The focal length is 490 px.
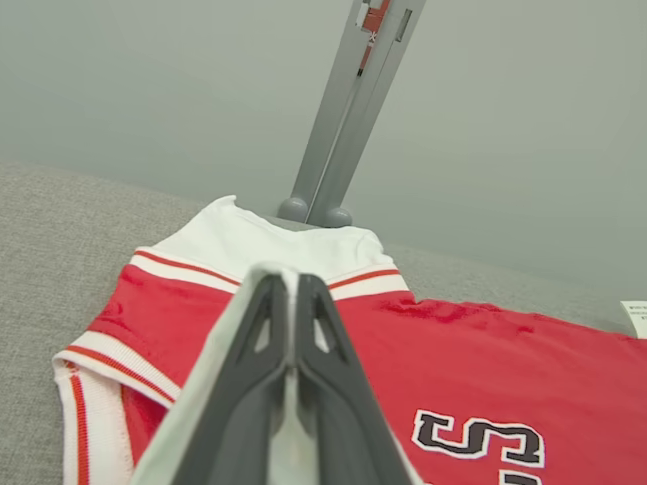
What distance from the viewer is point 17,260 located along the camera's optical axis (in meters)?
0.227

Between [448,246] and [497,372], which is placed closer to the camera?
[497,372]

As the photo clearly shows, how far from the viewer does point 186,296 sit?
0.230 m

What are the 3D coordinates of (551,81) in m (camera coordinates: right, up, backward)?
(0.276, 0.196, -0.628)

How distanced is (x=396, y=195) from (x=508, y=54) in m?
0.214

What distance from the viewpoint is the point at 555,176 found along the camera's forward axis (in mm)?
701

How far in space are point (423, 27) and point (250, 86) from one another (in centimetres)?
20.9

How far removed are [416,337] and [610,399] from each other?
120mm

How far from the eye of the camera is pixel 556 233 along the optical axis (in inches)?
29.67

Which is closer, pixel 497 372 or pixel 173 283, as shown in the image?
pixel 173 283

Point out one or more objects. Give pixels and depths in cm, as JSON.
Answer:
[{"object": "metal post", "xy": [361, 70], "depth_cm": 59.7}, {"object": "garment", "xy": [536, 390], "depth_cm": 27.0}]

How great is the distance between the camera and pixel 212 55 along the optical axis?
56.4 centimetres

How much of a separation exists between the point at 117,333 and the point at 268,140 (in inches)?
18.51

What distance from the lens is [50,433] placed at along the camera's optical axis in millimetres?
161

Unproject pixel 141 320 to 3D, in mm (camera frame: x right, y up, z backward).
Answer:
(-79, -34, -204)

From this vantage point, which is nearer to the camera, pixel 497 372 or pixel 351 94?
pixel 497 372

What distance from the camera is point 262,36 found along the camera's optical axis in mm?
561

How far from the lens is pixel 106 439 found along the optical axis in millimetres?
160
